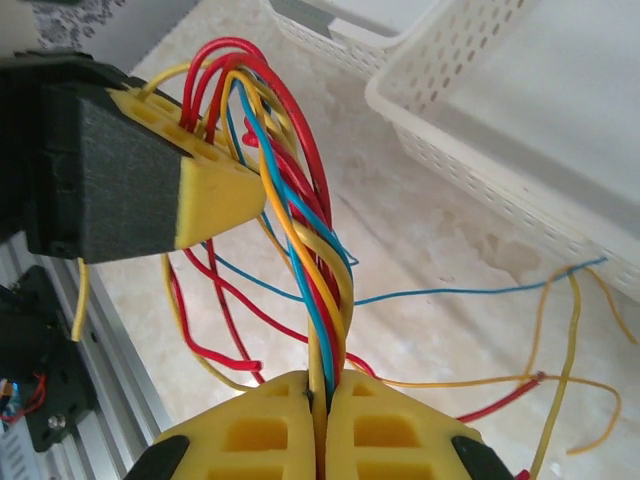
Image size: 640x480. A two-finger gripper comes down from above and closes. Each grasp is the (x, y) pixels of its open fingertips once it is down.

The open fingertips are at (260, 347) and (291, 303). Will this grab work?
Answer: Yes

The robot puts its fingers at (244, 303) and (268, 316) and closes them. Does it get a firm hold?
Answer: No

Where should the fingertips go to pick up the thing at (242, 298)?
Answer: [[246, 322], [265, 297]]

